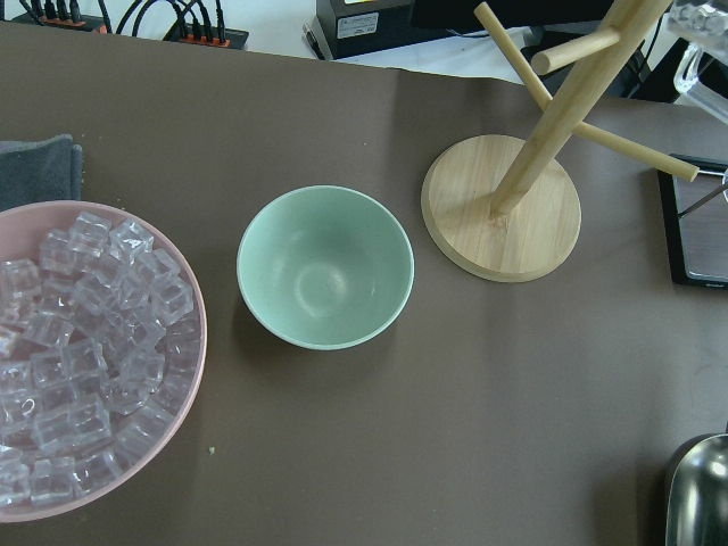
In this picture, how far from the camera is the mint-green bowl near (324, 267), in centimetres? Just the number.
44.7
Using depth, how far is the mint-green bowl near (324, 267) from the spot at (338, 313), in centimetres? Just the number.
4.2
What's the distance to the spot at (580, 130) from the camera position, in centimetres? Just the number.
36.1
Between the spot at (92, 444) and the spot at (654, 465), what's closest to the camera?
spot at (92, 444)
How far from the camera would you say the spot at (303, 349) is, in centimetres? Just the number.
43.3
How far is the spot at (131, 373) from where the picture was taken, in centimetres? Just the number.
36.0
